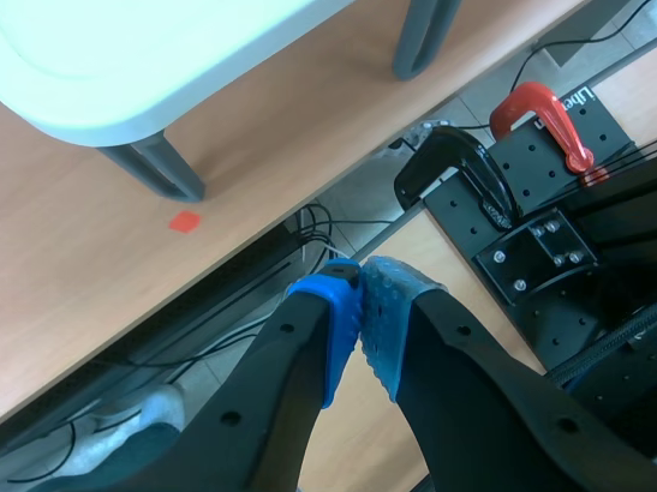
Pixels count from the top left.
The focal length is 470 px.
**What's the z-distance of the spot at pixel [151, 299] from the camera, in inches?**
17.0 inches

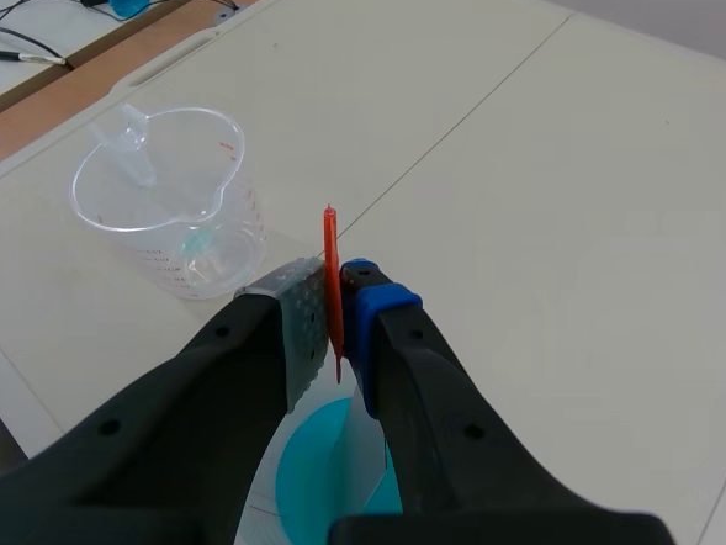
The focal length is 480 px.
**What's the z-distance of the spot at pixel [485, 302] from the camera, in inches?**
11.4 inches

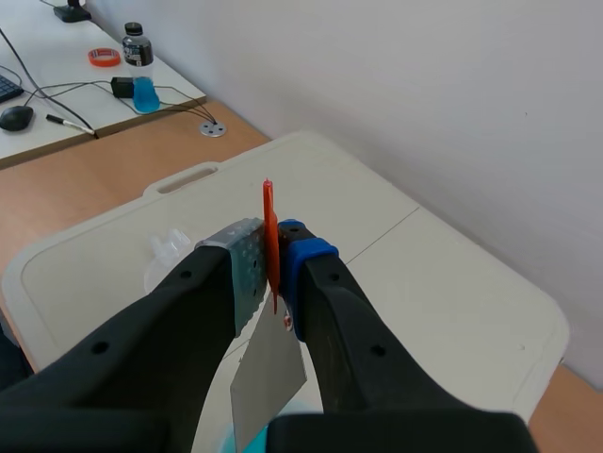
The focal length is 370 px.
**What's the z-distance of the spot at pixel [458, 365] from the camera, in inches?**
17.2 inches

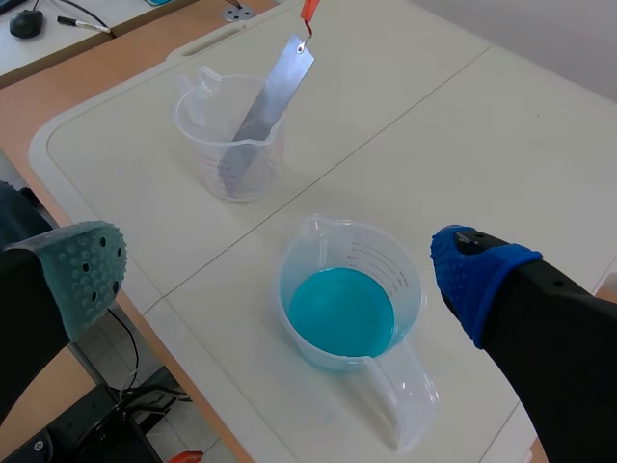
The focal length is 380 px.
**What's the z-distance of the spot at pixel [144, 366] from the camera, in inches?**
43.9 inches

